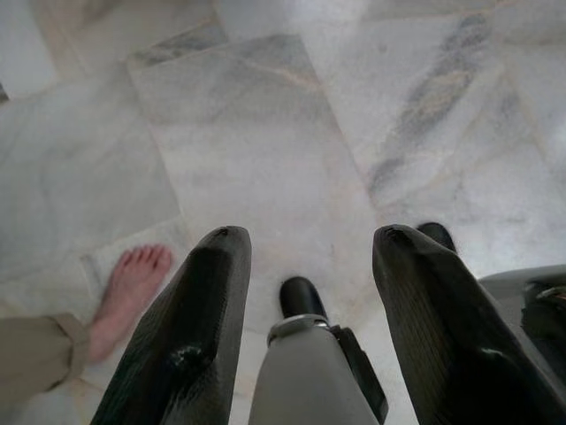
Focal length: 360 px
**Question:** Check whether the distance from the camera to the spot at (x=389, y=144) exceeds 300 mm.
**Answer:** yes

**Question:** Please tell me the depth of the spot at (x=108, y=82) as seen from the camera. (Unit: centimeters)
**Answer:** 68.3 cm

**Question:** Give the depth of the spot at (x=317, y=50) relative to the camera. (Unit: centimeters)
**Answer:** 66.6 cm

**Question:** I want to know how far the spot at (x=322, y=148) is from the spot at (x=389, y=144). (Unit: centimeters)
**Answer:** 12.3 cm

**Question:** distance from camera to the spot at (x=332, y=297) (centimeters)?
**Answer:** 64.3 cm

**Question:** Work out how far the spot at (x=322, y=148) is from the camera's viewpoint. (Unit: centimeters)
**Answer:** 65.6 cm

